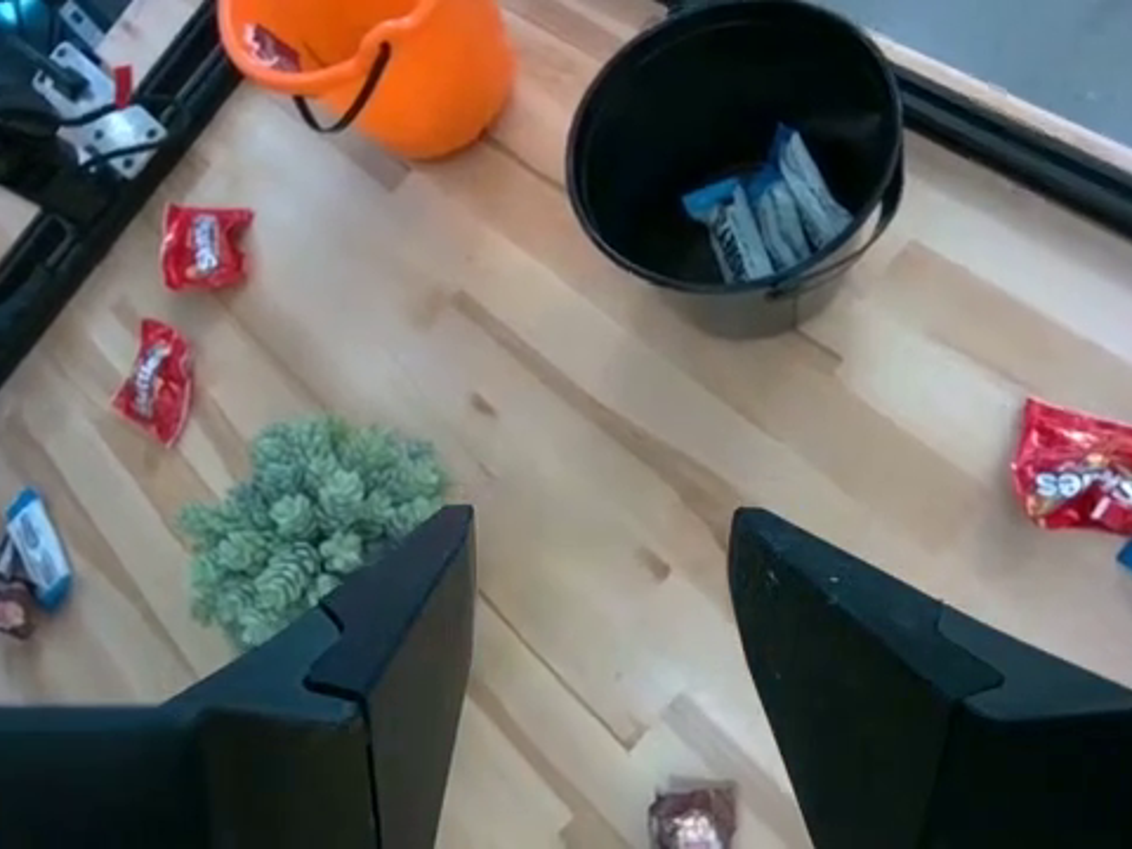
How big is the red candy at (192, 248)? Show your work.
Physical size ~ 6.1 cm
Edge pixels: (161, 247), (241, 250)
Size in the image = sqrt((241 - 161)**2 + (250 - 247)**2) = 80 px
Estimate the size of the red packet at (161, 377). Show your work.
Physical size ~ 7.3 cm
Edge pixels: (143, 427), (178, 334)
Size in the image = sqrt((178 - 143)**2 + (427 - 334)**2) = 99 px
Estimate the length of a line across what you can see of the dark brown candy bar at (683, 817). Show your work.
Physical size ~ 4.1 cm
Edge pixels: (649, 817), (734, 817)
Size in the image = 734 - 649 = 85 px
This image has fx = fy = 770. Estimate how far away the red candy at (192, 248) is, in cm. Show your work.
Depth = focal length * physical size / size in the image = 770 * 6.1 / 80 = 58.7 cm
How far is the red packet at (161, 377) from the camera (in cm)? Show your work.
Depth = focal length * physical size / size in the image = 770 * 7.3 / 99 = 56.8 cm
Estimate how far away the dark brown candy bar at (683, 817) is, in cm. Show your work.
Depth = focal length * physical size / size in the image = 770 * 4.1 / 85 = 37.1 cm
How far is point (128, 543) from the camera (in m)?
0.551
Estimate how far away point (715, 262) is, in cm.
43.7
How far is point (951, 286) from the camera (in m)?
0.398
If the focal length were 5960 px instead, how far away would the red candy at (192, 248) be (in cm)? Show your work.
Depth = focal length * physical size / size in the image = 5960 * 6.1 / 80 = 454.4 cm
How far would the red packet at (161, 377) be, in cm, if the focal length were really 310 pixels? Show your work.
Depth = focal length * physical size / size in the image = 310 * 7.3 / 99 = 22.9 cm
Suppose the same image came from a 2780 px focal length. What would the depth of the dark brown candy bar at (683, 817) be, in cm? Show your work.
Depth = focal length * physical size / size in the image = 2780 * 4.1 / 85 = 134.1 cm
